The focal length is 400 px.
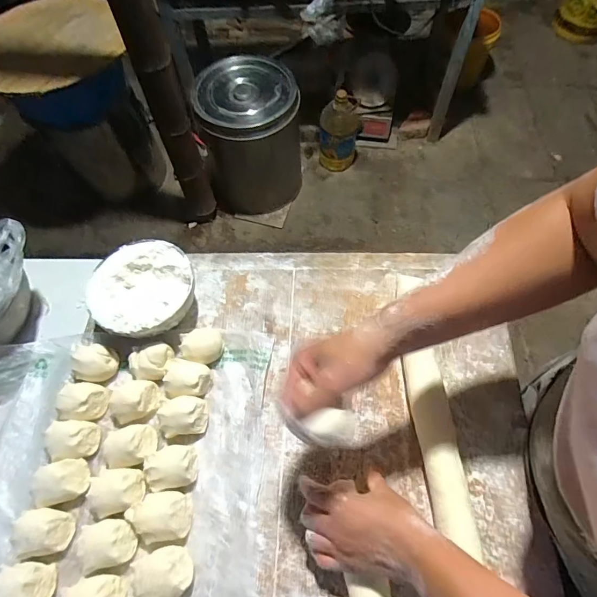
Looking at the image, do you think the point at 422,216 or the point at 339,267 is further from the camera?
the point at 422,216

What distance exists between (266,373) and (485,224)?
163.0cm

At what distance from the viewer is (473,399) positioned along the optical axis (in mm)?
520

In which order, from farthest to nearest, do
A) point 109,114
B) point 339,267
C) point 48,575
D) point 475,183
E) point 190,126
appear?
point 475,183 > point 109,114 > point 190,126 > point 339,267 > point 48,575

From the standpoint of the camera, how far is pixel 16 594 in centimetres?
42.0

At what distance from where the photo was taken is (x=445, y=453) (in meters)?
0.46

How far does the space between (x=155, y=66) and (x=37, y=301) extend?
0.78 metres

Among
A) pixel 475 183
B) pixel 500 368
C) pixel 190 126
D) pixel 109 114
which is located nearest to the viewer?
pixel 500 368

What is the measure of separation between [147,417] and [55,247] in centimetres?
144.3

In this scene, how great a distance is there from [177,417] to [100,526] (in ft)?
0.46

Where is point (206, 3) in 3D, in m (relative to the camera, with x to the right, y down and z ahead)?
(-0.310, -0.995, 1.353)

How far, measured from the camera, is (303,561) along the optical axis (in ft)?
1.48

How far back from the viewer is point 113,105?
1.50 m

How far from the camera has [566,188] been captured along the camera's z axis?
1.157 ft

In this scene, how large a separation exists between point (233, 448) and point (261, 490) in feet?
0.20

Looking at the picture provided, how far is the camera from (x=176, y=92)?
3.954 ft

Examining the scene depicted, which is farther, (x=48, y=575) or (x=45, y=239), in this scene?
(x=45, y=239)

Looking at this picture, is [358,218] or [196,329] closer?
[196,329]

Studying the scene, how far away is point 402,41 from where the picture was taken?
1.56 m

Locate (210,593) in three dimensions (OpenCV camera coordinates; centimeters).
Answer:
(-9.6, 32.2, 44.0)

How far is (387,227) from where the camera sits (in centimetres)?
177.9

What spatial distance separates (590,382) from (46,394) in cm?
63.1

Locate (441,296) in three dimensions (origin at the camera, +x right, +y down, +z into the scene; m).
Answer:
(0.128, -0.002, 0.358)
